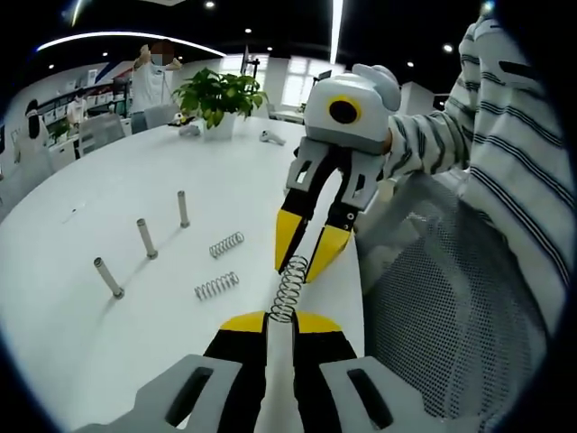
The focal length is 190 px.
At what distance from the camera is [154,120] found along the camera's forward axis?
3.551 feet

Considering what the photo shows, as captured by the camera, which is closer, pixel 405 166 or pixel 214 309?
pixel 214 309

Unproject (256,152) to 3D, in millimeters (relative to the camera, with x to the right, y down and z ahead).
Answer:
(-98, -263, 652)

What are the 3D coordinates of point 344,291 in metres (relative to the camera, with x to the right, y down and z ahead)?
(0.079, 0.087, 0.228)

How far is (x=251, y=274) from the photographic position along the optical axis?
0.748 ft

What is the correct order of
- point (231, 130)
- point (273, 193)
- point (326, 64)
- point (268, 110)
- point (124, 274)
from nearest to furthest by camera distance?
point (124, 274) < point (273, 193) < point (231, 130) < point (268, 110) < point (326, 64)

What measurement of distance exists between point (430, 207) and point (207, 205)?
1.234ft

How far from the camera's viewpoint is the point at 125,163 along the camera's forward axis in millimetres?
452

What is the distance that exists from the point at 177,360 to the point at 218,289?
3.76 inches

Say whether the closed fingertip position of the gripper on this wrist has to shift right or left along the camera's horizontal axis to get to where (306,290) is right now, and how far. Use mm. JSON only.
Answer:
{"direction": "right", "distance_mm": 24}

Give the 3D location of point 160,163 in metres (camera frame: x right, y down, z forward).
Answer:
(-0.370, -0.184, 0.470)

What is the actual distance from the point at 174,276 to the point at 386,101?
0.938 ft

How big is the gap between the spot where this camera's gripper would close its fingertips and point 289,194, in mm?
95

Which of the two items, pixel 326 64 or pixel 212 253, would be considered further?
pixel 326 64

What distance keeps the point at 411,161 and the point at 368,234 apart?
149mm

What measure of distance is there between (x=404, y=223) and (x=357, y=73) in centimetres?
23.3

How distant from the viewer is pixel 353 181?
0.501 feet

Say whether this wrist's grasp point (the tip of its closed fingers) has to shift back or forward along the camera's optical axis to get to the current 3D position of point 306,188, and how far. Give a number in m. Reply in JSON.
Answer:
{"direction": "forward", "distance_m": 0.043}

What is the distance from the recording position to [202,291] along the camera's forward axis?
190 mm

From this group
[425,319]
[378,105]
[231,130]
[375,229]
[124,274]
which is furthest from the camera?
[231,130]

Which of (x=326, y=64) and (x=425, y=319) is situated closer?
(x=425, y=319)

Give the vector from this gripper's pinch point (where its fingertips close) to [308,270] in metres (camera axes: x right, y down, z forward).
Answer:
(0.015, -0.025, 0.022)

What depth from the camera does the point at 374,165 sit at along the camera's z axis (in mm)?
153

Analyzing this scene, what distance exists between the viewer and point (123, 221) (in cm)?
25.1

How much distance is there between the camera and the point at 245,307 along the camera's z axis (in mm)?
190

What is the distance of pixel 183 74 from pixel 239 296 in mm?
6690

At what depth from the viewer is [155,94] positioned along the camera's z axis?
98.1 cm
